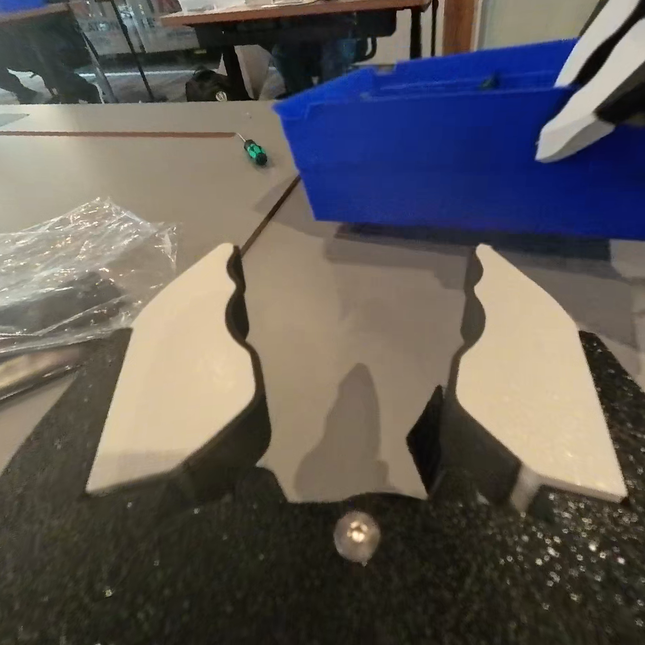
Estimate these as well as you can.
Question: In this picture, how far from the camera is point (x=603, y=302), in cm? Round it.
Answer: 26cm

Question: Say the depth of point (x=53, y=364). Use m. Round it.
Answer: 0.28m

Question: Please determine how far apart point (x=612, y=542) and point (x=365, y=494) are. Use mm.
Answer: 159mm

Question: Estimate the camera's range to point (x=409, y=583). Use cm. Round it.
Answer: 5cm

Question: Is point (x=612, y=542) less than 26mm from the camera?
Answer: No

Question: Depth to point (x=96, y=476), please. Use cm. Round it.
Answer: 7cm

